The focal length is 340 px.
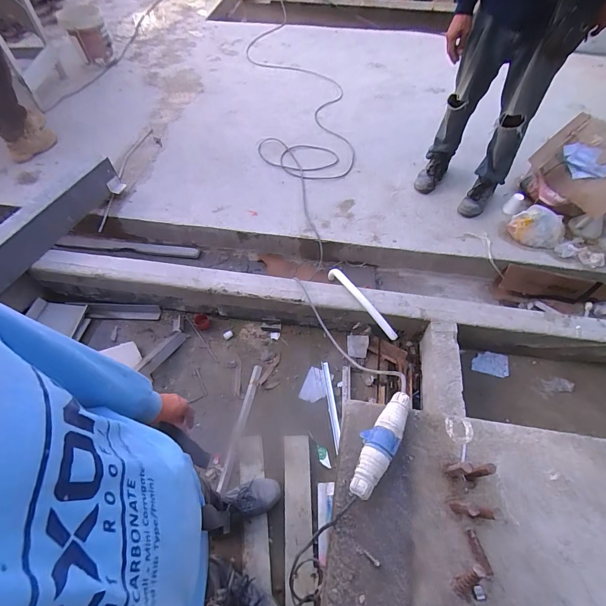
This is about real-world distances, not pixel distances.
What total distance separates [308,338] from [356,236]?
0.577 metres

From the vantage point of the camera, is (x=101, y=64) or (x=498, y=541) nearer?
(x=498, y=541)

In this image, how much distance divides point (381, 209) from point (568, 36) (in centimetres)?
91.1

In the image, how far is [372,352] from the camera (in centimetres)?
150.3

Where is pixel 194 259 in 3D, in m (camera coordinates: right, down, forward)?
(-0.581, -0.234, 1.837)

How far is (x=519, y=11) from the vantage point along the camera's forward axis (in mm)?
1155

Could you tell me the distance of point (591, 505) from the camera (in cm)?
57.0

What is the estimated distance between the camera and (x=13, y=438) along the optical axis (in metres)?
0.196

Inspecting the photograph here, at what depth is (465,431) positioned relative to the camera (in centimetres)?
64.4

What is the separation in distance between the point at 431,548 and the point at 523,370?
1.160 m

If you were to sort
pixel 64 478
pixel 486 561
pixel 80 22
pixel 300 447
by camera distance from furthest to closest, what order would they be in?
pixel 80 22 → pixel 300 447 → pixel 486 561 → pixel 64 478

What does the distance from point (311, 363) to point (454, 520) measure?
3.153 feet

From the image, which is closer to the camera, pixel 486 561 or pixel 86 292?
pixel 486 561

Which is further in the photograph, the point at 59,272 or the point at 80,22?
the point at 80,22

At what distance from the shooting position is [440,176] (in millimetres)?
1866

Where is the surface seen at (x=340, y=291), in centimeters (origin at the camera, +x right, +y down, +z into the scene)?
(15.9, -5.0, 145.3)

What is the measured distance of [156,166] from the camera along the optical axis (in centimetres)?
194.4

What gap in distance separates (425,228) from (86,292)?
5.493 ft

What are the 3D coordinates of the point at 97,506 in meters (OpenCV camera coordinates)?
(-0.141, 0.139, 0.235)

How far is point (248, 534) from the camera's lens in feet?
3.804

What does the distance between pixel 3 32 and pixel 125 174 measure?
105.0cm

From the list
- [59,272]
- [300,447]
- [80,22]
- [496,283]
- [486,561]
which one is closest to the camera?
[486,561]

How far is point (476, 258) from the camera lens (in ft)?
5.313
